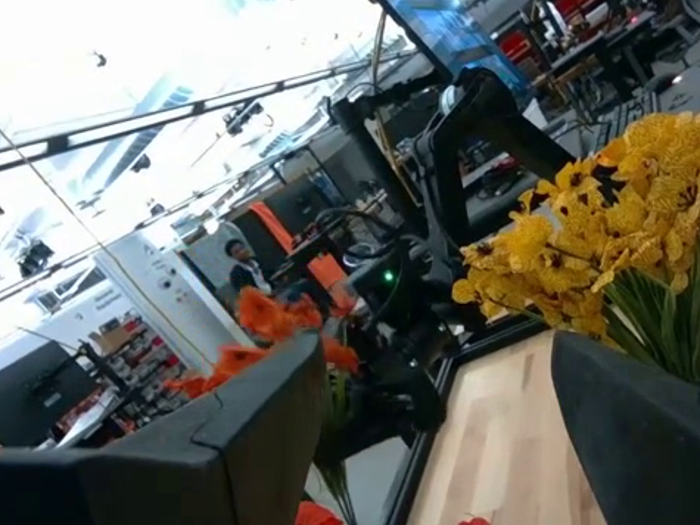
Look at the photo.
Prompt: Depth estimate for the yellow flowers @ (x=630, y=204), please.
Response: ~22.8 centimetres.

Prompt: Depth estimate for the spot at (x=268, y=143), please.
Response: ~534.9 centimetres.

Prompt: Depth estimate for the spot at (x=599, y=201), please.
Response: ~24.2 centimetres.

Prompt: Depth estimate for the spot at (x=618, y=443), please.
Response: ~7.6 centimetres.

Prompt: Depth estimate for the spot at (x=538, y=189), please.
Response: ~30.9 centimetres.

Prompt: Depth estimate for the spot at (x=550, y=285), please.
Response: ~24.6 centimetres.

